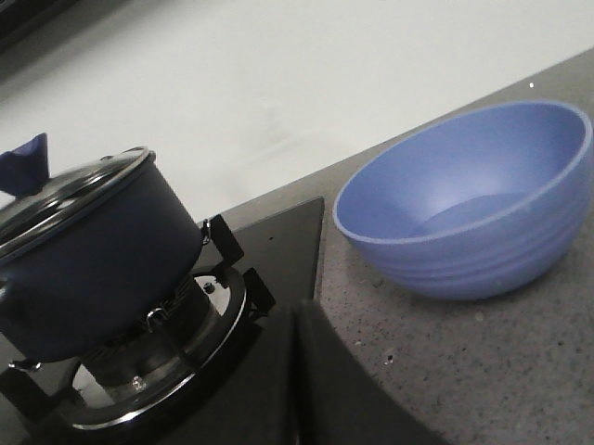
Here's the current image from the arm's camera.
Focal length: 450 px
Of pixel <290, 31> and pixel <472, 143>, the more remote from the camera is pixel <290, 31>.
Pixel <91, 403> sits 347 mm from the camera.
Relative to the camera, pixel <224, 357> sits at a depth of 333 mm.
